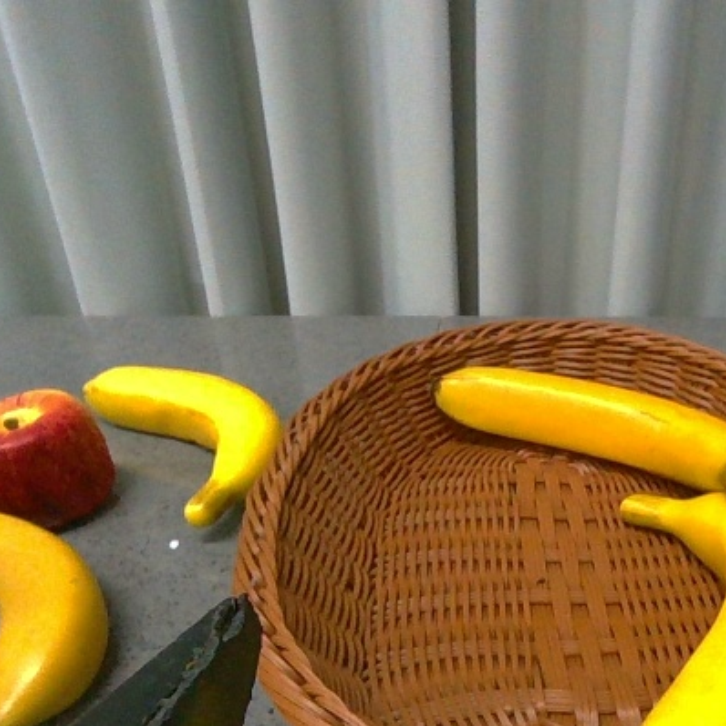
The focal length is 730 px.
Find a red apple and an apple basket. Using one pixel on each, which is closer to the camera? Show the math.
Red apple: at (30, 455), depth ≈ 36.0 cm
Apple basket: at (477, 633), depth ≈ 30.3 cm
Comparison: 30.3 < 36.0
Answer: apple basket
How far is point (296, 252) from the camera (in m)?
0.646
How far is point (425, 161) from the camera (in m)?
0.595
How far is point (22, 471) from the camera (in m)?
0.360
